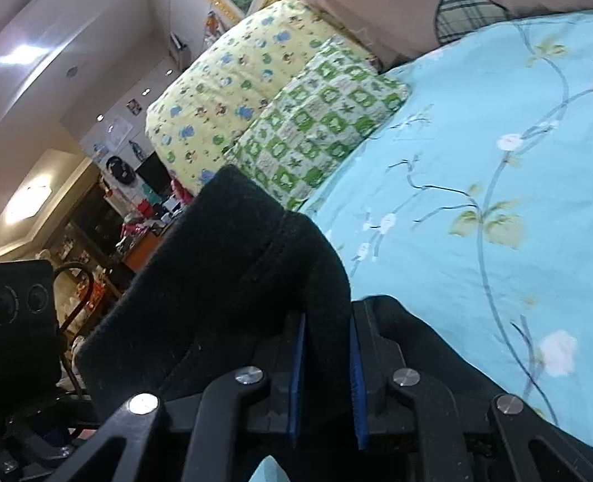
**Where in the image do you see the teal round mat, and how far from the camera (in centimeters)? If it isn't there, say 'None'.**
None

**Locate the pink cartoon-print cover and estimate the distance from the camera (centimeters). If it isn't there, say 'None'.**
None

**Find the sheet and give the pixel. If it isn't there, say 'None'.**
(577, 200)

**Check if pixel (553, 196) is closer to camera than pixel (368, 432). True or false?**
false

